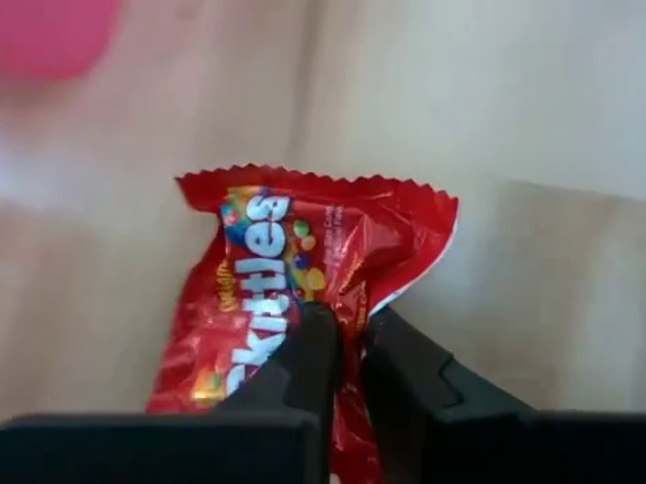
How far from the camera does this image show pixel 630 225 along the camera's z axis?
118 mm

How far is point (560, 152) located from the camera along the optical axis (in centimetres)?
12.2

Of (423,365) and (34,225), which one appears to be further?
(34,225)

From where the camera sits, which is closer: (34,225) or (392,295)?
(392,295)

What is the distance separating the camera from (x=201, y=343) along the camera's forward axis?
10.6 cm

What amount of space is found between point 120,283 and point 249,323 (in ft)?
0.15

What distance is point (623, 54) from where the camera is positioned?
0.12m

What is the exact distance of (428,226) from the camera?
0.330ft

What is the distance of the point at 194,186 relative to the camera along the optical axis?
112mm

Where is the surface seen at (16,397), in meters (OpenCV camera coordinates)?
(-0.089, 0.045, 0.122)

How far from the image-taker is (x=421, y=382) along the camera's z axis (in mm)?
67

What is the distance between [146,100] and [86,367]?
8.2cm

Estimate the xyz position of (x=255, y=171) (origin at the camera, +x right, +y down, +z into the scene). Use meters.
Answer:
(-0.017, -0.018, 0.108)

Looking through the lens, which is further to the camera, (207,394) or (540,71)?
(540,71)

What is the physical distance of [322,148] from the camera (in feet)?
0.42

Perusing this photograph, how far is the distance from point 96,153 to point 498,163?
0.392ft

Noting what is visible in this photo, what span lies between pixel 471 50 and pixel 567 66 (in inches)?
1.06

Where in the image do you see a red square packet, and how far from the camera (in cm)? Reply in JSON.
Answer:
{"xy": [303, 269], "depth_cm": 10.5}
